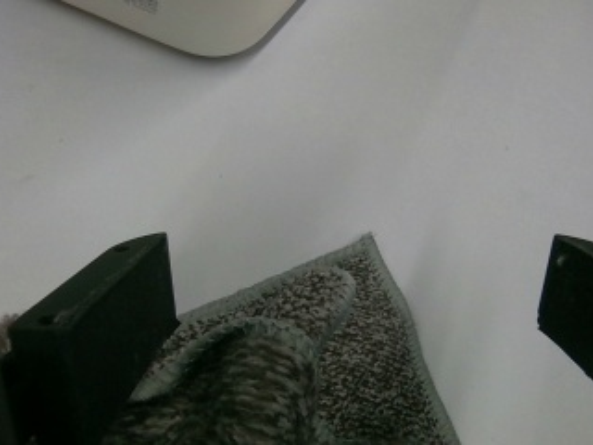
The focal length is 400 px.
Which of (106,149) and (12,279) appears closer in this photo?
(12,279)

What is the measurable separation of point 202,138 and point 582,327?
16.3 cm

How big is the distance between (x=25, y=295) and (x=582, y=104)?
27.3cm

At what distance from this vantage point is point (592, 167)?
0.608ft

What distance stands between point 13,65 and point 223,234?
145mm

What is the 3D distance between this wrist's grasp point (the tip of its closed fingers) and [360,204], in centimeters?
6.5

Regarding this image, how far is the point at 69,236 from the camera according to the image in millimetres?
167

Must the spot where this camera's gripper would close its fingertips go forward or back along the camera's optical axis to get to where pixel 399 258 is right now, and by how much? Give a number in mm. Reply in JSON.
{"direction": "forward", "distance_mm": 51}

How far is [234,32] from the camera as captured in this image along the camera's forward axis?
0.223m

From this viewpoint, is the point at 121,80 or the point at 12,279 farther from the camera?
the point at 121,80

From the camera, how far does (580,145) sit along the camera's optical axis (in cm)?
19.1

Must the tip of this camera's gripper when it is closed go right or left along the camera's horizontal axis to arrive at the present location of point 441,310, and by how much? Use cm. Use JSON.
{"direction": "right", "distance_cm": 4.0}

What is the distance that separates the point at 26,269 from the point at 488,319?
180mm

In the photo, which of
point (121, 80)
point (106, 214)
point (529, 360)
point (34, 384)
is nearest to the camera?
point (34, 384)

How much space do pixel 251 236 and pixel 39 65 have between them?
0.476 feet

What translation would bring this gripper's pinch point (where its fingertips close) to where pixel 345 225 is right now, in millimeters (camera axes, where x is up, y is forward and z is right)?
(6, 58, 4)

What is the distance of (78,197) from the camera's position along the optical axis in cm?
17.5

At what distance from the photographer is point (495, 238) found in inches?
6.61

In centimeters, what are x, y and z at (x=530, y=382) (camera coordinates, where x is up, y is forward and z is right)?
(-5.9, 14.2, 8.6)

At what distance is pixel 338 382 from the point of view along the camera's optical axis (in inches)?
5.25

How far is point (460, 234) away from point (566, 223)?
0.050m

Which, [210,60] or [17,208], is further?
[210,60]

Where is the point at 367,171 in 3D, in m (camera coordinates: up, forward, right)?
(0.023, 0.183, 0.033)

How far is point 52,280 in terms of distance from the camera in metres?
0.159

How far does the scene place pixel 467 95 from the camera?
0.205 meters

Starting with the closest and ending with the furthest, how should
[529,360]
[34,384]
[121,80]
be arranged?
[34,384]
[529,360]
[121,80]

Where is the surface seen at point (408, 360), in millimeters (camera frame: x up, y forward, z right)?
(-49, 140, 40)
